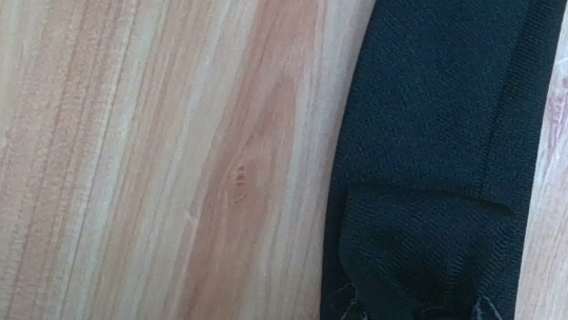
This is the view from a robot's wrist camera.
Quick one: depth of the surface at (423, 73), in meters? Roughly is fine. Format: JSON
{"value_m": 0.15}

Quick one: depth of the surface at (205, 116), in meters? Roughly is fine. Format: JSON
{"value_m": 0.16}

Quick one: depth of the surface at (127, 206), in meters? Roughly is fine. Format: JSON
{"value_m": 0.16}

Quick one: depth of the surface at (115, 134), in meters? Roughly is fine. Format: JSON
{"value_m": 0.16}

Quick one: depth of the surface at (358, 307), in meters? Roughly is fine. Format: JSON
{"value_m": 0.14}

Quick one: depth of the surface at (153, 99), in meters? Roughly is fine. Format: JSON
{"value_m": 0.16}

